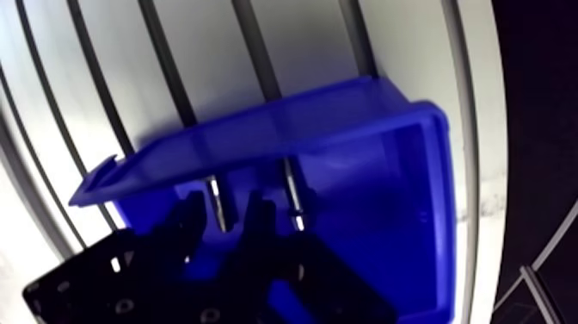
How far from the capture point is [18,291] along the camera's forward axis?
0.291 m

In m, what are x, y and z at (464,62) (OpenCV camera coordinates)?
(0.094, -0.057, 0.148)

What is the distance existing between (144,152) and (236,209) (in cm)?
6.5

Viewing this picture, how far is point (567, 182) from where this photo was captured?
1.072 meters

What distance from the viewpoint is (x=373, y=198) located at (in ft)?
0.593

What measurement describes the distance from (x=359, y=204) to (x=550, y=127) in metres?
1.283

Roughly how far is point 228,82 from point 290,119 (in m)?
0.055

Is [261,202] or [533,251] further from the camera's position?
[533,251]

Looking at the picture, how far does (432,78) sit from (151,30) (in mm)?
152

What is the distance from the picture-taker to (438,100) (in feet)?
0.509

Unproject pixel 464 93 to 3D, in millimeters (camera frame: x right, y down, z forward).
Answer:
(97, -42, 156)

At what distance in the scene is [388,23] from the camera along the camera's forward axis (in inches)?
5.62

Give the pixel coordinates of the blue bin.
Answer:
(257, 129)

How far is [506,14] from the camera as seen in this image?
81.5 centimetres

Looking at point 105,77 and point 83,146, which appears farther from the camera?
point 83,146

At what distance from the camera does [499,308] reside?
4.841 ft

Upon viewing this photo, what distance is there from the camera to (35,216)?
0.222 m

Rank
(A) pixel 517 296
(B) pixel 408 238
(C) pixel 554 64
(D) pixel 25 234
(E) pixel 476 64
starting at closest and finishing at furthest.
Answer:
(E) pixel 476 64 → (B) pixel 408 238 → (D) pixel 25 234 → (C) pixel 554 64 → (A) pixel 517 296
